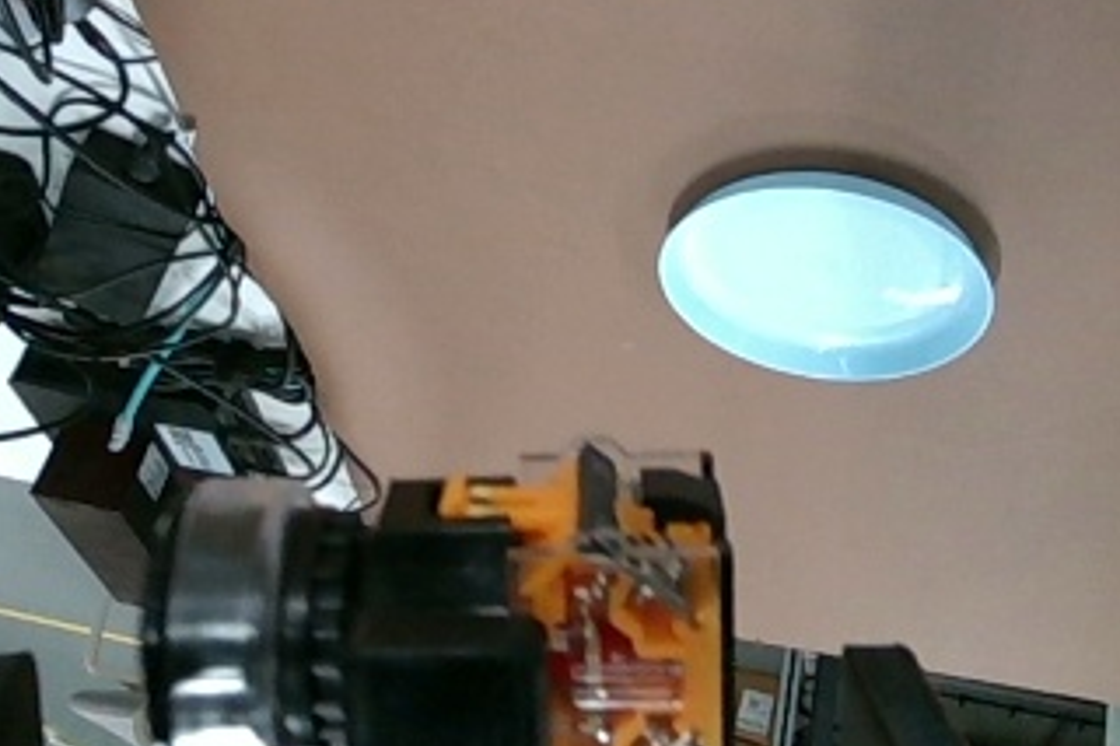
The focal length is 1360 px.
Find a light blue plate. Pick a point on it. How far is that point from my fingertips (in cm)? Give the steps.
Where the fingertips would meet: pixel (444, 674), depth ≈ 16.4 cm
Light blue plate: pixel (817, 278), depth ≈ 77.0 cm
Forward = object depth - fingertip depth = 77.0 - 16.4 = 60.6 cm
Right of the fingertips ≈ 17.2 cm
Down from the fingertips ≈ -0.4 cm
Distance = sqrt(forward^2 + right^2 + down^2) = sqrt(60.6^2 + 17.2^2 + (-0.4)^2) = 63.0 cm
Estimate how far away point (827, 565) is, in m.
1.06
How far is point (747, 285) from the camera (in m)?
0.79
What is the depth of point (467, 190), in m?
0.79
